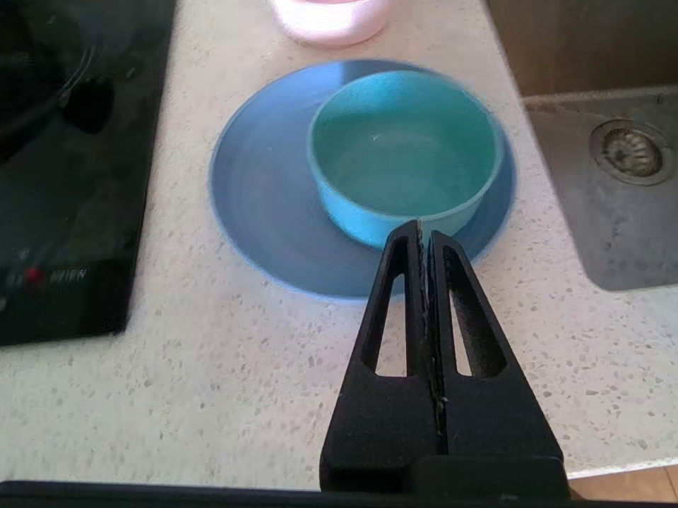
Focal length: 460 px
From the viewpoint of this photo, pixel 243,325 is 28.4 centimeters away.
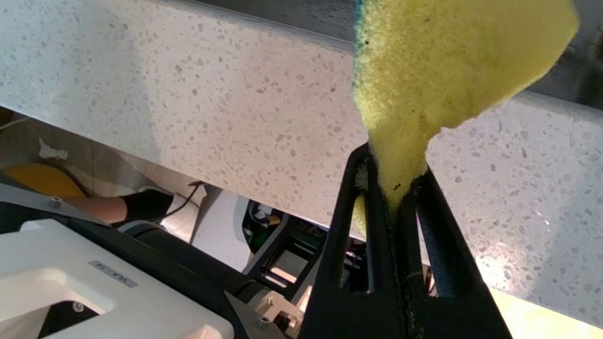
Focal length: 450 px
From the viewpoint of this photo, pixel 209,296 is 38.5 centimeters away.
